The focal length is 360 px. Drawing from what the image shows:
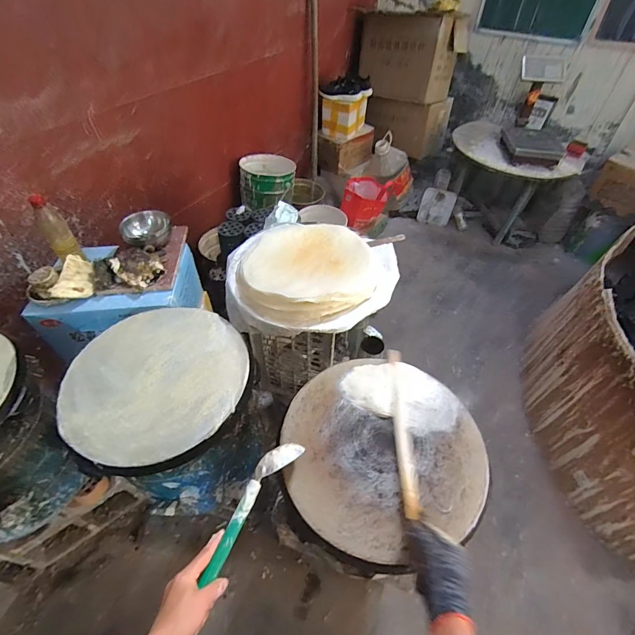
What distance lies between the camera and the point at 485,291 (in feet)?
7.58

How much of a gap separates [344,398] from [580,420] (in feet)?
3.73

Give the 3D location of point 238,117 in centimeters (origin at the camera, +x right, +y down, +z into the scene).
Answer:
(-42.0, -106.7, 189.7)

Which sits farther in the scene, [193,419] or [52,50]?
[52,50]

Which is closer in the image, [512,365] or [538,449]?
[538,449]

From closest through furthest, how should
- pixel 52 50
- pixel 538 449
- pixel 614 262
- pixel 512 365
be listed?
pixel 52 50 → pixel 538 449 → pixel 512 365 → pixel 614 262

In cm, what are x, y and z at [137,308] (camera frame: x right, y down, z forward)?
(-50.1, -2.6, 99.0)

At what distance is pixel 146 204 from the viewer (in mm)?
1609

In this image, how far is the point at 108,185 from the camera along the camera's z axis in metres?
1.42

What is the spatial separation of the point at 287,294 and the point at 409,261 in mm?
1771

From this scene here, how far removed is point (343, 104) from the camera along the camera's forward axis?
2.25m

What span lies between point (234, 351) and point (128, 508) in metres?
0.98

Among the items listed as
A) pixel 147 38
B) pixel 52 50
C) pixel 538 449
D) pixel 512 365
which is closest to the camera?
pixel 52 50

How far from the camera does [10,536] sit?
902 mm

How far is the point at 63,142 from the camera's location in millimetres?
1210

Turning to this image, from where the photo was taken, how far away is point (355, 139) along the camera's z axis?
8.101 feet

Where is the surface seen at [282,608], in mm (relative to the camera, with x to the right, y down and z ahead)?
(-114, 954, 1167)

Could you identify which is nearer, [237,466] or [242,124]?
[237,466]

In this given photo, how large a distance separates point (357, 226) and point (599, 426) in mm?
1679

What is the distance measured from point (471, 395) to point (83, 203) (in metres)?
1.86

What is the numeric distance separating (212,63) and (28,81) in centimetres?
79.8

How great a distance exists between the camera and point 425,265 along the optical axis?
246.2cm

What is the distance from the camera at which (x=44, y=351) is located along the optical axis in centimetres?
145.1
